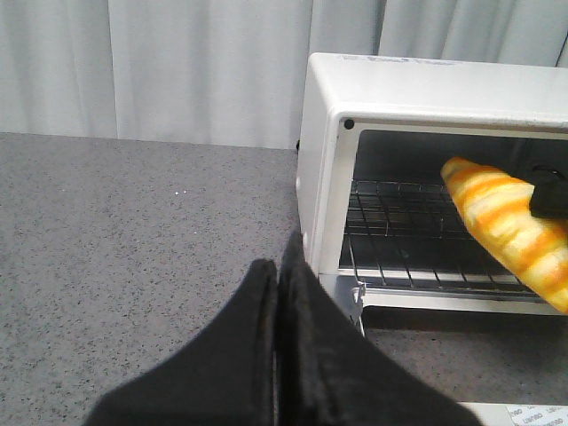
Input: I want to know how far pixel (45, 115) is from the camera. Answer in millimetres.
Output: Roughly 737 mm.
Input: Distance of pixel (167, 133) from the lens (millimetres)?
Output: Roughly 757 mm.
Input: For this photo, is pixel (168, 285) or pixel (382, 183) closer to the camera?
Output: Pixel (168, 285).
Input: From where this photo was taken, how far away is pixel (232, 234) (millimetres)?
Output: Roughly 528 mm.
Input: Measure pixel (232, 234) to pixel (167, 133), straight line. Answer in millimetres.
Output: Roughly 310 mm.
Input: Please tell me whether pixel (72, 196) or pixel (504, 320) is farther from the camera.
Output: Pixel (72, 196).
